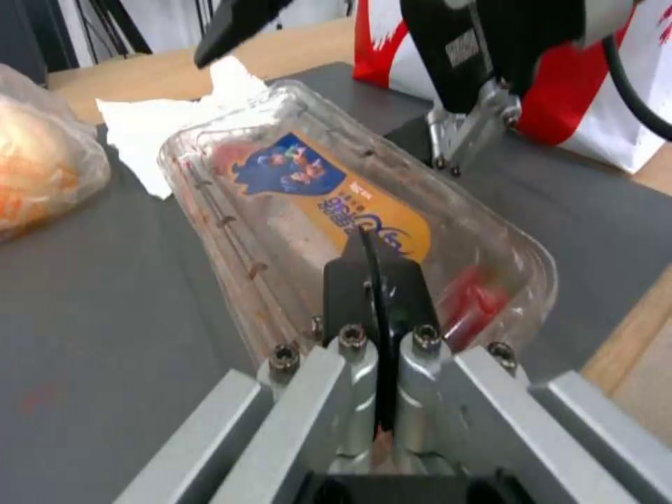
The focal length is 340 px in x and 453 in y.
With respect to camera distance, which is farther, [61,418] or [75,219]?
[75,219]

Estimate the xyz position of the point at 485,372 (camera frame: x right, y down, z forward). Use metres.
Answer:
(0.035, 0.020, 0.078)

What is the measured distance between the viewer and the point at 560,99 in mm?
241

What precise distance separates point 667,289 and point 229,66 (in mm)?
339

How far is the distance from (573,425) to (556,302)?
0.10 m

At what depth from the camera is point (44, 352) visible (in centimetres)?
15.0

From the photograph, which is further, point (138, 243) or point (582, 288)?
point (138, 243)

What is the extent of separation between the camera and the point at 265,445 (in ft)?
0.21

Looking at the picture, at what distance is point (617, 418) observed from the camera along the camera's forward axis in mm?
72

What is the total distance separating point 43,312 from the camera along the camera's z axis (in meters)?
0.17

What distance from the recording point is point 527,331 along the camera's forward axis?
15.2cm

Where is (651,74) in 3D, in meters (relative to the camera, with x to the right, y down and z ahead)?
(0.195, -0.083, 0.209)

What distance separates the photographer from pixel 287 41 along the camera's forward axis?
57.7 centimetres

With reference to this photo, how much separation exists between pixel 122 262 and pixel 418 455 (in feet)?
0.57

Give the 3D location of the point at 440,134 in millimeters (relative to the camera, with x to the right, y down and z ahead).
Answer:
(53, -45, 170)

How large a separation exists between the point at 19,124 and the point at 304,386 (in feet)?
0.80

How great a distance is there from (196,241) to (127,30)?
83.84 inches

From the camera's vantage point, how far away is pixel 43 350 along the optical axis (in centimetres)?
15.1

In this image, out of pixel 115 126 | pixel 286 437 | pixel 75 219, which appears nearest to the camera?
pixel 286 437

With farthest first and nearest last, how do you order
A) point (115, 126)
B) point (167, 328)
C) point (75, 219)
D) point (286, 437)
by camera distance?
point (115, 126) → point (75, 219) → point (167, 328) → point (286, 437)

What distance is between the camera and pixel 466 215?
0.690 ft

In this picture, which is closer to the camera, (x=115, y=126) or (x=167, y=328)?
(x=167, y=328)

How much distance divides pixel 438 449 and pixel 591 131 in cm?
23.4
